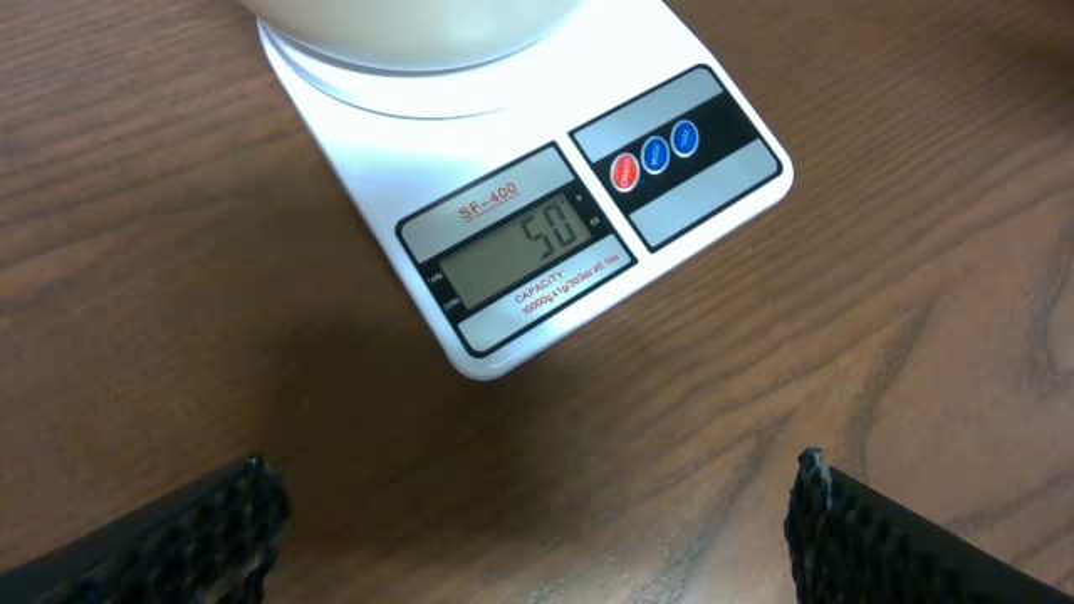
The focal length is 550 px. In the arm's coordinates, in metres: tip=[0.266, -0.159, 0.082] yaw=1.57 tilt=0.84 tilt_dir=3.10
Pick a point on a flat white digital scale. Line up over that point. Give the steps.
Flat white digital scale: at (512, 250)
Spot straight below the gripper: (523, 508)
Error right in the image ≈ -0.006 m
Error up in the image ≈ 0.082 m
Image right, in the arm's axes = (cos(yaw), sin(yaw)) = (cos(1.57), sin(1.57)) = (0.001, 1.000)
Image up, in the arm's axes = (-sin(yaw), cos(yaw)) = (-1.000, 0.001)
Move = error right × image right + error up × image up = -0.006 × (0.001, 1.000) + 0.082 × (-1.000, 0.001) = (-0.082, -0.006) m
Goal = tip + move = (0.266, -0.159) + (-0.082, -0.006) = (0.184, -0.165) m
Distance to move = √((-0.082)² + (-0.006)²) = 0.082 m
Lined up before the move (within 0.02 m)? 0.082 ≥ 0.02, so no
